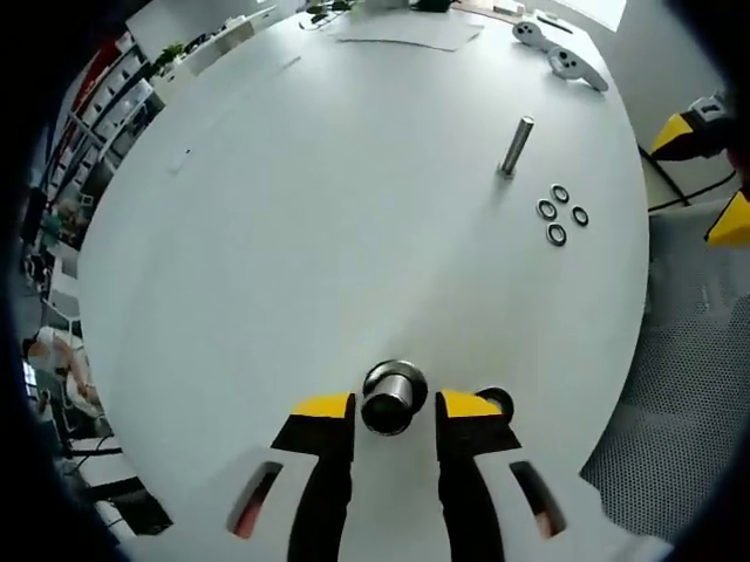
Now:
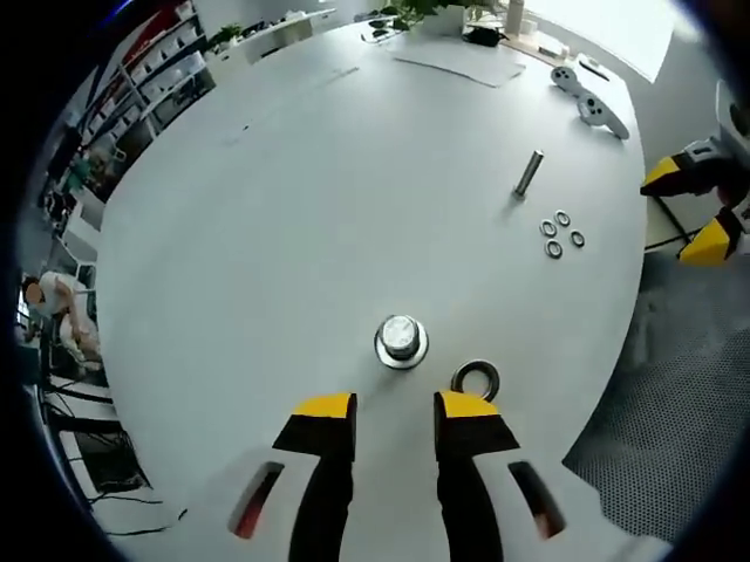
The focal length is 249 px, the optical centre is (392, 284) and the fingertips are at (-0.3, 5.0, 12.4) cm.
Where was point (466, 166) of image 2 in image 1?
[439, 147]
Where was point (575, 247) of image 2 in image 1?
[579, 226]
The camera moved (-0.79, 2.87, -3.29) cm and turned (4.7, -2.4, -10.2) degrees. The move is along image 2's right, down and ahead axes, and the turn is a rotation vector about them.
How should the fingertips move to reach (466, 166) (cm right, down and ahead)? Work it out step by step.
In image 1: (439, 147)
Lens distortion: large, but it has little effect on this depth
Without the rotation = (439, 147) rotated by (-4.7, 2.4, 10.2) degrees = (469, 182)
Parallax in y = 182 - 166 = 16 px
Pixels from centre = 182 - 284 = -102 px
Depth = (focal length × move down - pixels from centre × move ahead) / parallax = (249 × 2.87 - (-102) × (-3.29)) / 16 = (714.63 - 335.58) / 16 = 379.05 / 16 = 23.7 cm
Right of the camera ≈ 8.0 cm
Down from the camera ≈ -12.6 cm
From the fingertips = (right, down, depth) - fingertips = (8.0, -12.6, 23.7) - (-0.3, 5.0, 12.4) = (8.3, -17.6, 11.3) cm
Would closing now pinch that exact spot? no
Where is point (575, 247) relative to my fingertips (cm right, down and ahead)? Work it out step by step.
In image 1: (579, 226)
Lens distortion: too large to triangulate
Estimated depth ≈ 19.6 cm
Right of the camera ≈ 18.3 cm
Down from the camera ≈ -3.7 cm
From the fingertips = (right, down, depth) - fingertips = (18.3, -3.7, 19.6) - (-0.3, 5.0, 12.4) = (18.6, -8.7, 7.2) cm
Would closing now pinch that exact spot? no
